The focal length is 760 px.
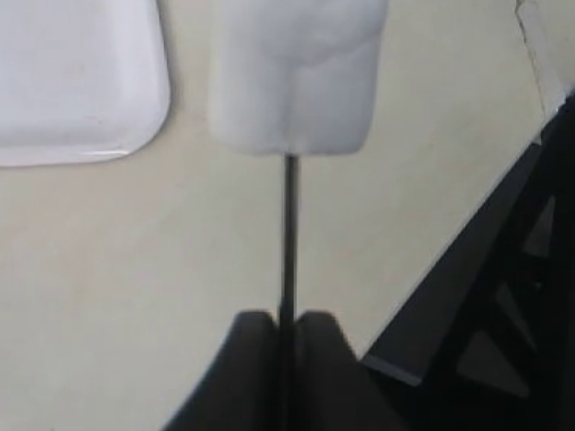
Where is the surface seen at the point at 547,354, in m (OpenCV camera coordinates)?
(0.160, 0.085, 0.480)

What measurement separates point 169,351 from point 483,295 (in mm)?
284

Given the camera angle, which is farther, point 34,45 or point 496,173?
point 496,173

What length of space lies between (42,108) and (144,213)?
0.055 m

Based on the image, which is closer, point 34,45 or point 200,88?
point 34,45

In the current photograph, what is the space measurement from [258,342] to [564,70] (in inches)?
15.26

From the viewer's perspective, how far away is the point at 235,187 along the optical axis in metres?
0.317

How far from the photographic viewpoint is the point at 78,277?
0.912ft

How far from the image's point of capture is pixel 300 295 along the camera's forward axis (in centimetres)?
32.1

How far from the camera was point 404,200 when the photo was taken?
0.359m

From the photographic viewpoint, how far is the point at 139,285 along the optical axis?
28.8cm

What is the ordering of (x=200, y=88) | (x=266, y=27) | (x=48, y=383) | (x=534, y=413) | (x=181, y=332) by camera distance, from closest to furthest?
(x=266, y=27), (x=48, y=383), (x=181, y=332), (x=200, y=88), (x=534, y=413)

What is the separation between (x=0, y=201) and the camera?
27.1 centimetres

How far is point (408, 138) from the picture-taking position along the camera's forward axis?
1.214 feet

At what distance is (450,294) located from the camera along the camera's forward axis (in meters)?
0.507

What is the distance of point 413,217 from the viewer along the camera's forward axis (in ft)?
1.178

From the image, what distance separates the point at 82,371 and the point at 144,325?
27 mm

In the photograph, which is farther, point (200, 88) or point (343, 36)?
point (200, 88)

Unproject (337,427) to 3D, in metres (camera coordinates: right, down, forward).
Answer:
(0.005, 0.023, 0.085)

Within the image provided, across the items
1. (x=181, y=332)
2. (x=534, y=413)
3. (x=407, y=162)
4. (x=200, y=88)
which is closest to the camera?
(x=181, y=332)

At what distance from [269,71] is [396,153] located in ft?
0.915

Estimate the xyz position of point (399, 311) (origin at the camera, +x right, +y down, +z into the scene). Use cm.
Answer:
(5.0, 4.2, 34.3)
